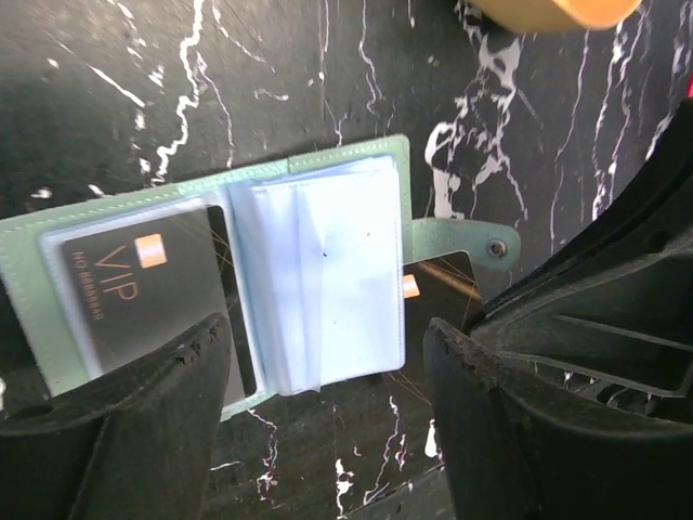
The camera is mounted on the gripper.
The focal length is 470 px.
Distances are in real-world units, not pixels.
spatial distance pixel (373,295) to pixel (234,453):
0.100 m
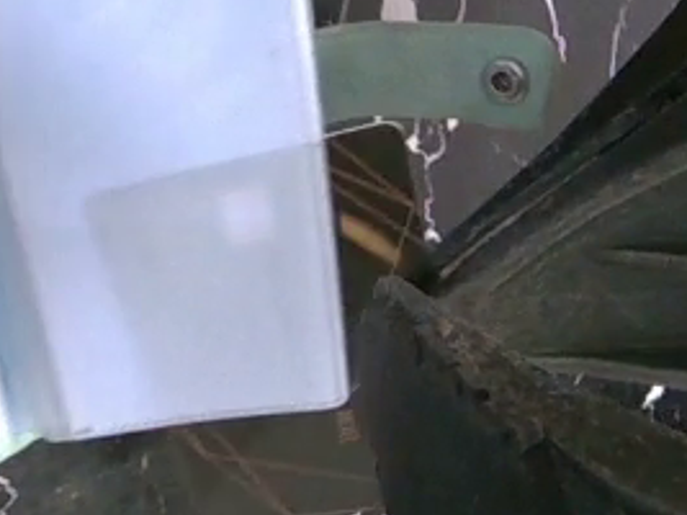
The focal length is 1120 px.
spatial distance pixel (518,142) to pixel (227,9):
0.116 m
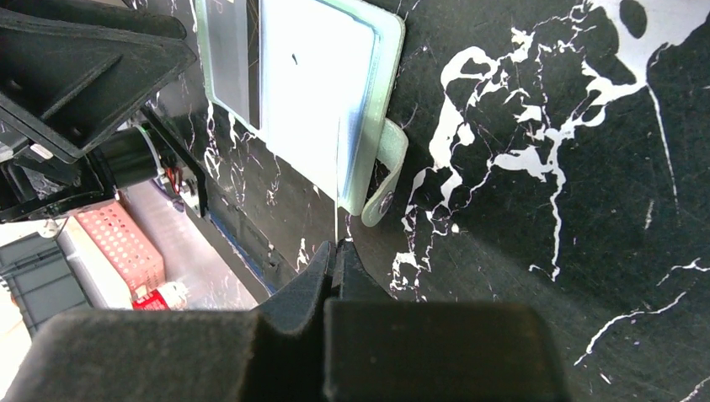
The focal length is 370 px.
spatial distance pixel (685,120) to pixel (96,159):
0.446 m
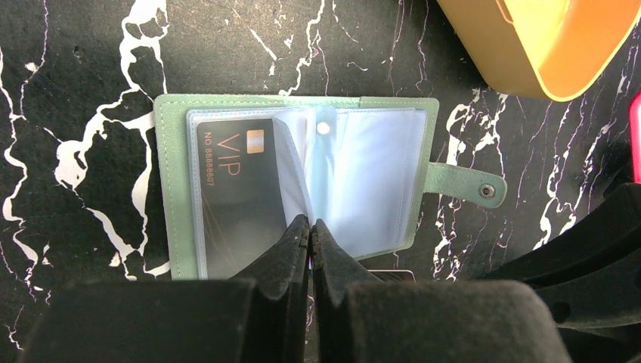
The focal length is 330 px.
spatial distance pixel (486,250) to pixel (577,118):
0.138 m
